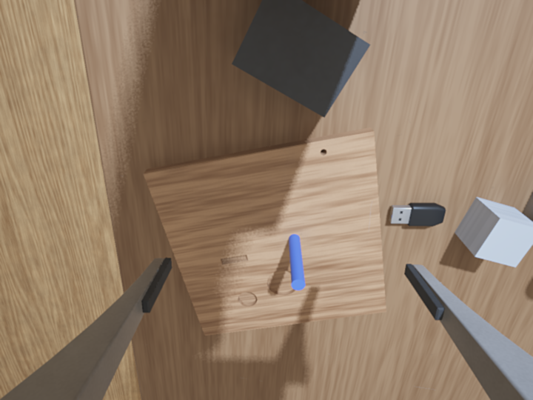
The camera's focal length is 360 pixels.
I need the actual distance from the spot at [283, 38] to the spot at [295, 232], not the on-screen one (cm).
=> 12.4 cm
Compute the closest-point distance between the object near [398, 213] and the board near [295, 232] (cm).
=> 0.7 cm
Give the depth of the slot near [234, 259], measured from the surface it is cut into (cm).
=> 0.3 cm
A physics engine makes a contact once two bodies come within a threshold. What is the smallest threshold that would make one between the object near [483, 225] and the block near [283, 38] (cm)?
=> 12.4 cm
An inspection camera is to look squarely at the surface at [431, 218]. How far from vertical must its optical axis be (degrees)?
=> 0 degrees
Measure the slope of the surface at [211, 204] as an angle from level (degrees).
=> 0 degrees
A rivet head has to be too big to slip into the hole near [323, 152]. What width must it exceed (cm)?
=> 0.4 cm
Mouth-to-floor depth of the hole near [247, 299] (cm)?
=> 0.4 cm
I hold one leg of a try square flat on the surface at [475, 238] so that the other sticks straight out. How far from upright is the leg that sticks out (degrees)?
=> 90 degrees
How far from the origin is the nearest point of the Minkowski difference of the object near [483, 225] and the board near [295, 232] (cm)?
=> 5.3 cm
